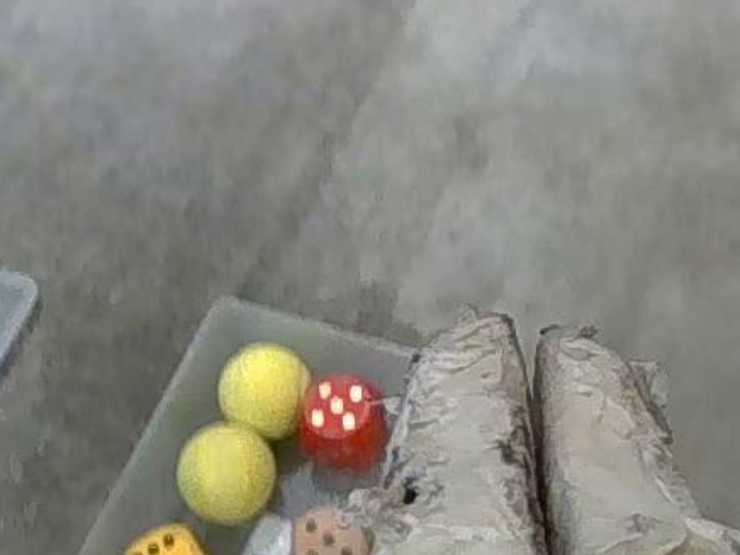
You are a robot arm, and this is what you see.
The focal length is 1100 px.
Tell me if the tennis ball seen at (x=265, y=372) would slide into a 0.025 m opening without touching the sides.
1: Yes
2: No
2
